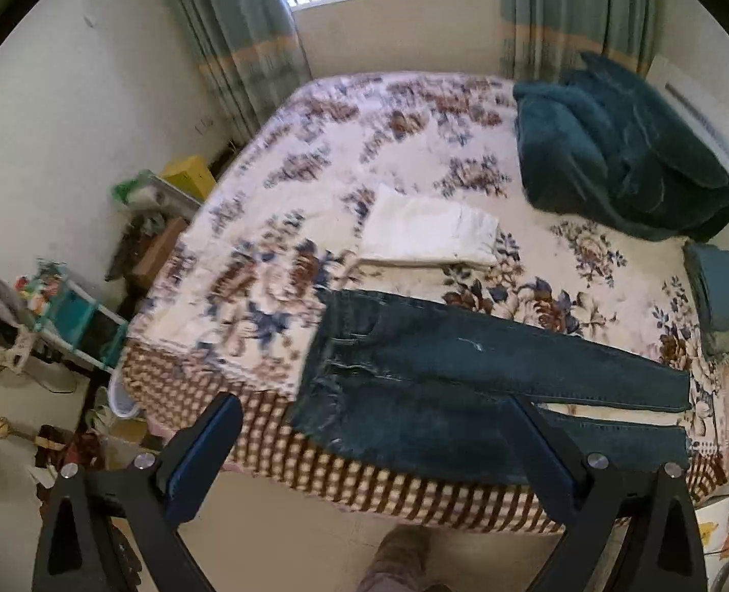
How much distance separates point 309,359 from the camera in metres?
0.61

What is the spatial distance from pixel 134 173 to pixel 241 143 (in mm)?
1019

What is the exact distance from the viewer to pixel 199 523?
86.7 centimetres

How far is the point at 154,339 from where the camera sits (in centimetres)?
74.5

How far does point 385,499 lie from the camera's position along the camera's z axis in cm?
48.9

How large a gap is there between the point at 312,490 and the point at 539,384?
0.51 meters

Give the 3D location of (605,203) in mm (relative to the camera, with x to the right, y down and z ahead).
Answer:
(687, -269, 655)

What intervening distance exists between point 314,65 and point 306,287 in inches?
73.50

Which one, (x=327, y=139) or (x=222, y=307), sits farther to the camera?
(x=327, y=139)

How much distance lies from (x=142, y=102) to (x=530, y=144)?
2.11 meters

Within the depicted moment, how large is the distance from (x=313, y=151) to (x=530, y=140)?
0.75 meters

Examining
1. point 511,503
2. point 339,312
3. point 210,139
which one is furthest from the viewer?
point 210,139

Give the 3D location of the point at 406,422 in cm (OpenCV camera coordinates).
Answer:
(7.9, 23.7, 53.8)

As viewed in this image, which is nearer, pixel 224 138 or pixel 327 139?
pixel 327 139

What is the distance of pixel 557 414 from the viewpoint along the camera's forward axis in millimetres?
504

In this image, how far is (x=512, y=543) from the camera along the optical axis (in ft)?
2.24

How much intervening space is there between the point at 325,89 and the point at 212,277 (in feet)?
3.91

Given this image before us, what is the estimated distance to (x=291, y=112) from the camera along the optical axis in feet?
4.22

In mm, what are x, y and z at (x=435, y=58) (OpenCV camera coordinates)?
(420, -1443, 1427)

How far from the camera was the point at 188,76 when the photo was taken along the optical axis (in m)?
1.52

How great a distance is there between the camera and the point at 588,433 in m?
0.47

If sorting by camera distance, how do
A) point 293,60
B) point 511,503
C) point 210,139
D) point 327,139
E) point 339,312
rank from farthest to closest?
point 210,139
point 293,60
point 327,139
point 339,312
point 511,503

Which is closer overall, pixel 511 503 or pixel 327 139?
pixel 511 503
